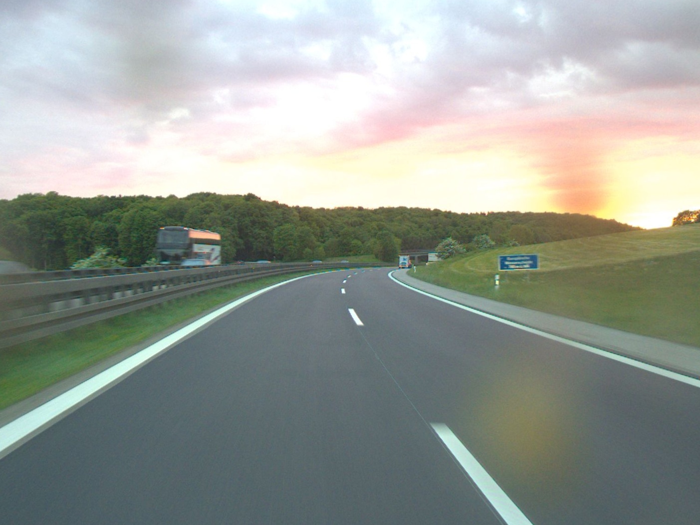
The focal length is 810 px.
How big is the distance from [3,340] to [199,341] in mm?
5376

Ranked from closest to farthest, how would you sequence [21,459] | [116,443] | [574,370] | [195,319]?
[21,459], [116,443], [574,370], [195,319]

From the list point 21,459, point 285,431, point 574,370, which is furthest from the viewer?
point 574,370

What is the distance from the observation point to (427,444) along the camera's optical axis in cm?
675

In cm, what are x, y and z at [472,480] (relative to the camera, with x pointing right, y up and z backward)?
(87, -147, -574)

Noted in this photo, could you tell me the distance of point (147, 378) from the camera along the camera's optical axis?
1003 centimetres

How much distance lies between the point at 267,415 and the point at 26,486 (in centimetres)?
289

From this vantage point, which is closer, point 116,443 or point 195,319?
point 116,443

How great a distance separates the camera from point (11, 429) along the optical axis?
694cm

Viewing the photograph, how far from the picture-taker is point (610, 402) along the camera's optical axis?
895 centimetres

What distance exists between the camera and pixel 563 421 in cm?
781

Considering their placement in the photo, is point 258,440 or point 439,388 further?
point 439,388

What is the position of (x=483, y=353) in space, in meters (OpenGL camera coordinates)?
(2.19, -1.42, -13.30)

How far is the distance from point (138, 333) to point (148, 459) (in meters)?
9.39

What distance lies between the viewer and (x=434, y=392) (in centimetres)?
938

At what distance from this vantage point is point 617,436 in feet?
23.5

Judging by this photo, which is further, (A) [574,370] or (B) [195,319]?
(B) [195,319]

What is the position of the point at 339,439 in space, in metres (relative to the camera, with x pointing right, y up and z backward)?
(-0.09, -1.44, -6.88)

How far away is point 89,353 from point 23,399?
340 cm

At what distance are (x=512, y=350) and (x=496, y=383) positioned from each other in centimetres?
393

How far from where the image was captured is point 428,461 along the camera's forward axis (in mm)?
6187

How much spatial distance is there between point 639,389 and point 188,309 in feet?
46.6

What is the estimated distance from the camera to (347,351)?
13.5m
